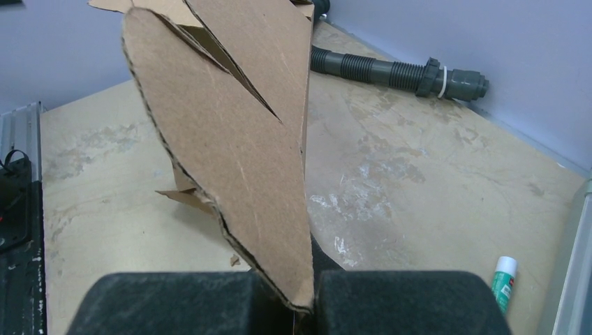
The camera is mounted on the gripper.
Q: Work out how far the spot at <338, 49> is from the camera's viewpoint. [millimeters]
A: ~705 millimeters
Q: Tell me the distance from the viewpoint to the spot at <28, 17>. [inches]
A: ~22.3 inches
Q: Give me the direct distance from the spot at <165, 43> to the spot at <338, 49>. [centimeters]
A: ~70.2 centimeters
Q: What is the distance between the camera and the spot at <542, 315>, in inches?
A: ~12.5 inches
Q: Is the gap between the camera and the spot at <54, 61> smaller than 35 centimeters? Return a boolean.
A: False
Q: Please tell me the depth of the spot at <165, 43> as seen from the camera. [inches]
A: ~2.4 inches
